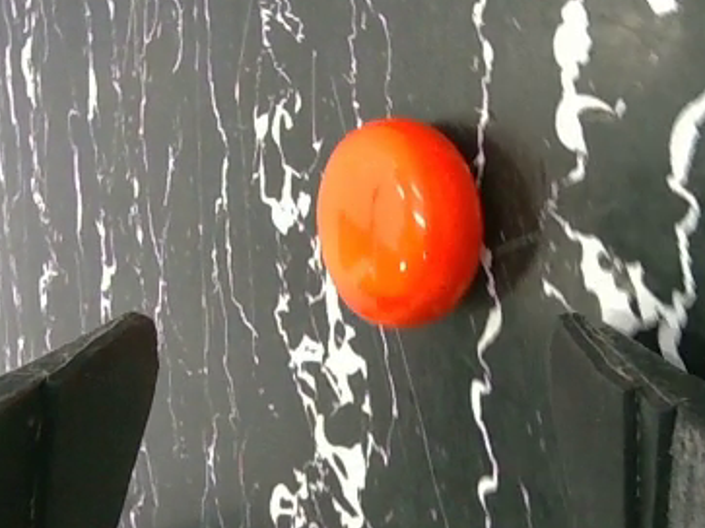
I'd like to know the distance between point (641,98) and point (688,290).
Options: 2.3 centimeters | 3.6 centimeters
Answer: 3.6 centimeters
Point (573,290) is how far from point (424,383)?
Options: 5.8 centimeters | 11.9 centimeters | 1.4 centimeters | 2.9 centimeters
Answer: 5.8 centimeters
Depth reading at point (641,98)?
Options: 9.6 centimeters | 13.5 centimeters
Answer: 13.5 centimeters
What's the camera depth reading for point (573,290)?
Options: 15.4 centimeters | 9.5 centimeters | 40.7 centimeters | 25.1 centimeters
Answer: 15.4 centimeters
